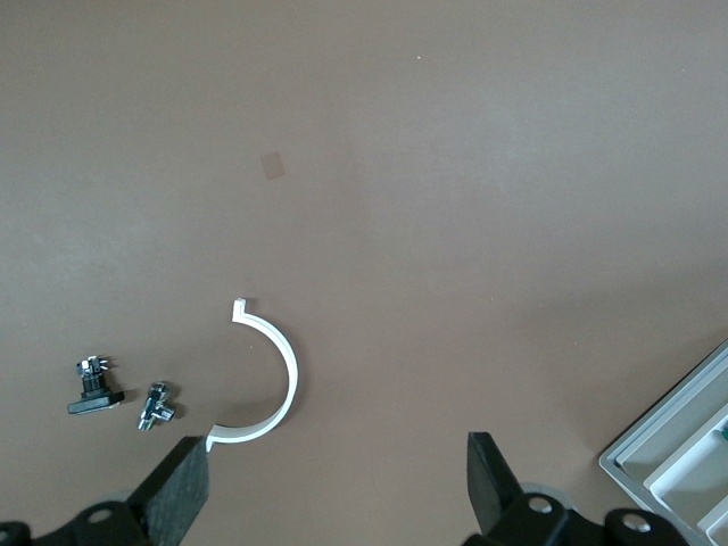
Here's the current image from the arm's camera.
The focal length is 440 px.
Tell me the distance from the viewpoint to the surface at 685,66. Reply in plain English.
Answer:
Looking through the camera, the surface at 685,66 is about 53.1 centimeters away.
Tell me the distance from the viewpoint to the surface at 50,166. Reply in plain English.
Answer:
Looking through the camera, the surface at 50,166 is about 51.7 centimeters away.
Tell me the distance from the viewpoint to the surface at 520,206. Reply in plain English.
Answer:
Looking through the camera, the surface at 520,206 is about 54.2 centimeters away.
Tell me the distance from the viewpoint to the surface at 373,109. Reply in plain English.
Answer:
Looking through the camera, the surface at 373,109 is about 52.4 centimeters away.
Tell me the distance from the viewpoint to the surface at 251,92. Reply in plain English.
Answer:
Looking through the camera, the surface at 251,92 is about 51.7 centimeters away.
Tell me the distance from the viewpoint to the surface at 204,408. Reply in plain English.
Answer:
Looking through the camera, the surface at 204,408 is about 55.4 centimeters away.
